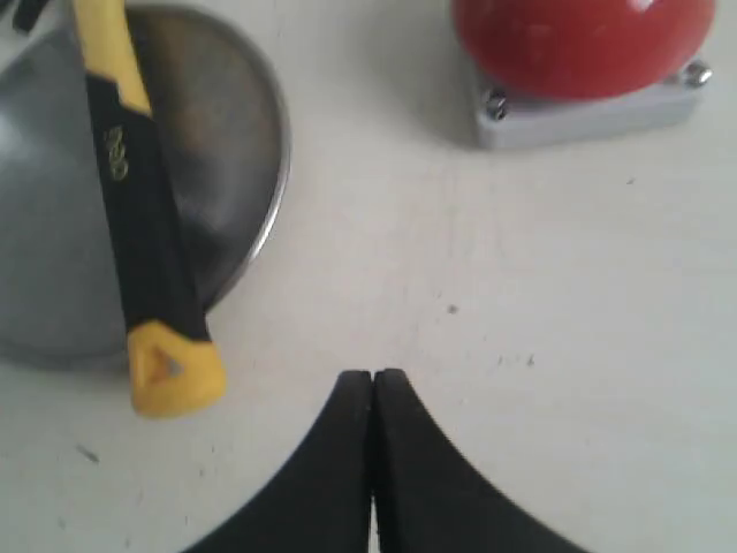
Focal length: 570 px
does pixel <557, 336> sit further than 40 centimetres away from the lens no
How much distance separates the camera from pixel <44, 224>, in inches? 11.4 inches
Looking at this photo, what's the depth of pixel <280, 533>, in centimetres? 6.3 centimetres
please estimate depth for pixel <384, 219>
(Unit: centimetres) 24.8 centimetres
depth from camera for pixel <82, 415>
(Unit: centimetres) 26.3 centimetres
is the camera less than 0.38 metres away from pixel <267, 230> yes
